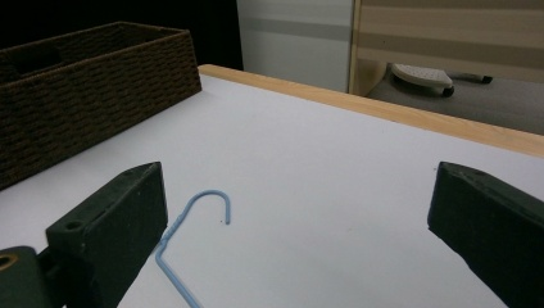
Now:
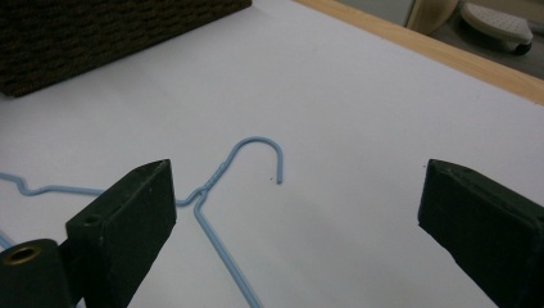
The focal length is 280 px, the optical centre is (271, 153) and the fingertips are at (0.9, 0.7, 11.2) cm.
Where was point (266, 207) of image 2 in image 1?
[218, 244]
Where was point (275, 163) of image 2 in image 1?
[224, 208]
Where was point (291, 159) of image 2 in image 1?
[240, 204]
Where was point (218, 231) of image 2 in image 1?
[177, 271]
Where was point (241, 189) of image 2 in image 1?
[196, 234]
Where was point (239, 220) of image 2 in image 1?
[195, 258]
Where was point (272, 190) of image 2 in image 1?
[223, 230]
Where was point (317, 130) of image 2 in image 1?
[258, 177]
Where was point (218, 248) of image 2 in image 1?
[177, 285]
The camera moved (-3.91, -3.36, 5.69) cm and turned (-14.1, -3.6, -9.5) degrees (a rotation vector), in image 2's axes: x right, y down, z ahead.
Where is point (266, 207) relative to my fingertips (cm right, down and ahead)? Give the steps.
Match in image 1: (218, 244)
Lens distortion: small
Corrected for the turn = (218, 244) rotated by (14.1, 3.6, 9.5) degrees = (230, 164)
Disparity in y = 164 - 207 = -43 px
Pixels from centre = 164 - 153 = 11 px
Depth = (focal length × move down - pixels from centre × move ahead) / disparity = (280 × (-3.36) - 11 × 5.69) / (-43) = (-940.8 - 62.59) / (-43) = -1003.39 / (-43) = 23.3 cm
Right of the camera = (x - centre x) × depth / focal length = (266 - 271) × 23.3 / 280 = -0.4 cm
Down from the camera = (y - centre y) × depth / focal length = (207 - 153) × 23.3 / 280 = 4.5 cm
Offset = (right, down, depth) - fingertips = (-0.4, 4.5, 23.3) - (0.9, 0.7, 11.2) = (-1.3, 3.8, 12.1) cm
Between the fingers? no
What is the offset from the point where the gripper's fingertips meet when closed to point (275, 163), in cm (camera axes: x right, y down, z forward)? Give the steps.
Match in image 1: (224, 208)
Lens distortion: small
Corrected for the turn = (224, 208) rotated by (14.1, 3.6, 9.5) degrees = (240, 132)
Disparity in x = 240 - 275 = -35 px
Pixels from centre = 240 - 271 = -31 px
Depth = (focal length × move right - pixels from centre × move ahead) / disparity = (280 × (-3.91) - (-31) × 5.69) / (-35) = (-1094.8 - (-176.39)) / (-35) = -918.41 / (-35) = 26.2 cm
Right of the camera = (x - centre x) × depth / focal length = (275 - 271) × 26.2 / 280 = 0.4 cm
Down from the camera = (y - centre y) × depth / focal length = (163 - 153) × 26.2 / 280 = 0.9 cm
Offset = (right, down, depth) - fingertips = (0.4, 0.9, 26.2) - (0.9, 0.7, 11.2) = (-0.5, 0.2, 15.0) cm
Between the fingers? no
